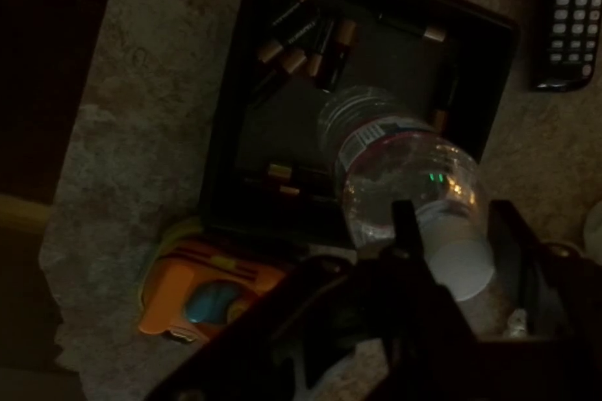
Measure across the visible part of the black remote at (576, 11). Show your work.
Physical span ≈ 4.3 cm
Opposite edges: (542, 7), (601, 15)
Apparent span = sqrt((601 - 542)^2 + (15 - 7)^2) = 60 px
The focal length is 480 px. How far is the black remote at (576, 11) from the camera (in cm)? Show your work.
Depth = focal length * physical span / apparent span = 480 * 4.3 / 60 = 34.4 cm
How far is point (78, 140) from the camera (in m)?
0.298
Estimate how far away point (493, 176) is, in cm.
38.4
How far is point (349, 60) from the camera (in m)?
0.321
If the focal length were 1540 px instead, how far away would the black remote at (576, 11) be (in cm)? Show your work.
Depth = focal length * physical span / apparent span = 1540 * 4.3 / 60 = 110.4 cm
